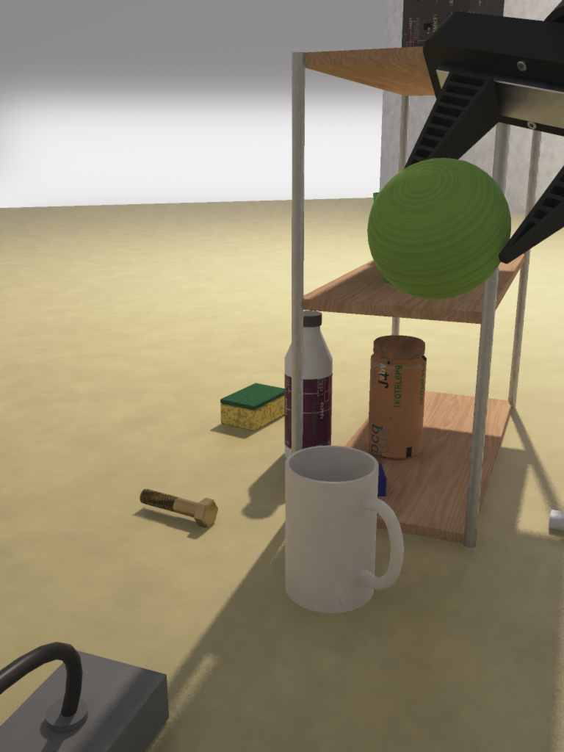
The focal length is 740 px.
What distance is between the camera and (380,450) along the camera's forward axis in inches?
33.88

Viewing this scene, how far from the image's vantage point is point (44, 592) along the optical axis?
627 millimetres

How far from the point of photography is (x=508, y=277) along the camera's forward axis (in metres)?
0.809

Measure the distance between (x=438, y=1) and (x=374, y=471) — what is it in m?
0.441

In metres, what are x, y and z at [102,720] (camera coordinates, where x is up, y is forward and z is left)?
(-0.202, 0.435, 0.105)

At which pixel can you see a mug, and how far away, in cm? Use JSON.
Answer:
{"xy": [335, 529], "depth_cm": 57.5}

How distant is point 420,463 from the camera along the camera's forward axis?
855mm

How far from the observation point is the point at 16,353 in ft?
4.460

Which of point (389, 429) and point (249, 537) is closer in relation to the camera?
point (249, 537)

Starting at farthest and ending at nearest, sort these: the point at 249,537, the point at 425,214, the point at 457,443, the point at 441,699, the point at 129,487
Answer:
the point at 457,443 → the point at 129,487 → the point at 249,537 → the point at 441,699 → the point at 425,214

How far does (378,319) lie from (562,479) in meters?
0.834

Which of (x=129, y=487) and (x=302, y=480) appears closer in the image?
(x=302, y=480)

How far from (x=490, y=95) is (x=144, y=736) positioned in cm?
41.4

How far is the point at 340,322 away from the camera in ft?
5.252

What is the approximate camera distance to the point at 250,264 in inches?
94.91

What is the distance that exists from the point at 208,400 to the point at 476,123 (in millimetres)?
788

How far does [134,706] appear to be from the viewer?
0.446 metres

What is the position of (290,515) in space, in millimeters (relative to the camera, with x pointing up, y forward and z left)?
(-112, 595, -7)

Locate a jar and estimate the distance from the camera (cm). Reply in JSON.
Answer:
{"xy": [396, 397], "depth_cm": 83.5}
